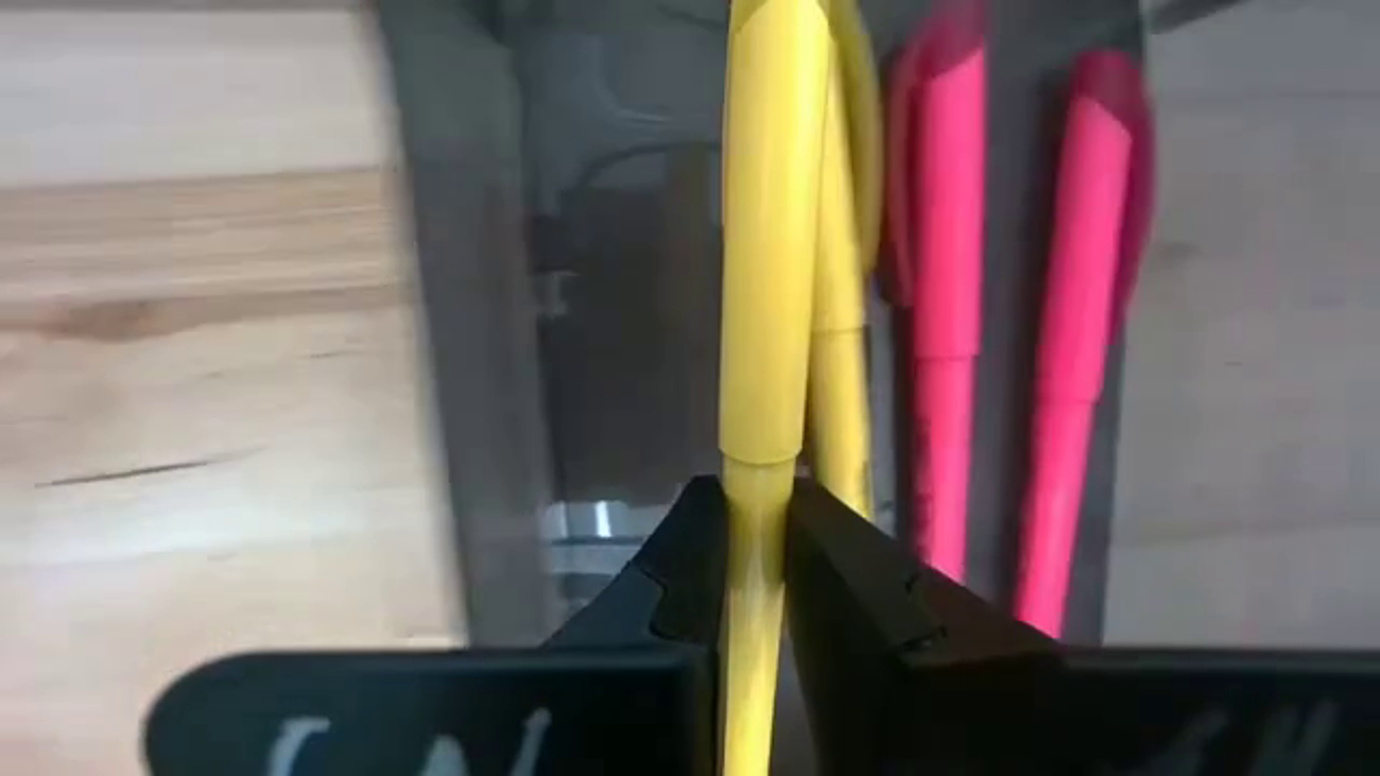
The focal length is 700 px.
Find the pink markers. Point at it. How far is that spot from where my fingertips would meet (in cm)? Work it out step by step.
Where the fingertips would meet: at (760, 516), depth ≈ 11.0 cm
Pink markers: at (945, 302), depth ≈ 13.0 cm
Forward = object depth - fingertip depth = 13.0 - 11.0 = 2.0 cm
Right of the fingertips ≈ 3.6 cm
Down from the fingertips ≈ -3.6 cm
Total distance = √(forward² + right² + down²) = √(2.0² + 3.6² + (-3.6)²) = 5.5 cm
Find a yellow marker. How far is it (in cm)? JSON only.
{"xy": [770, 238], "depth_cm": 7.7}
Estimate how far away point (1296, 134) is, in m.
0.133
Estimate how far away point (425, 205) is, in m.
0.121
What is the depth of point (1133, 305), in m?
0.139
